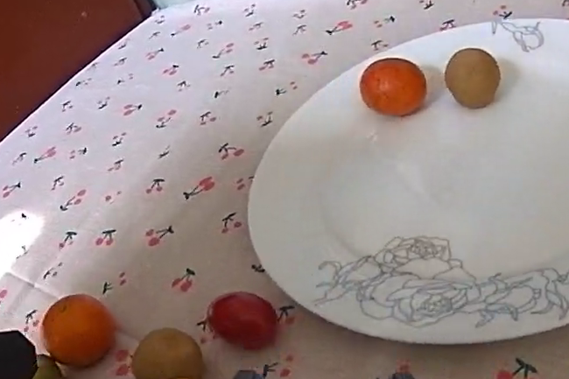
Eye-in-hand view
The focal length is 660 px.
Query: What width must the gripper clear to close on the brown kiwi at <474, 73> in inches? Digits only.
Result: 1.0
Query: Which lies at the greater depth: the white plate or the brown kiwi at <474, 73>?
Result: brown kiwi
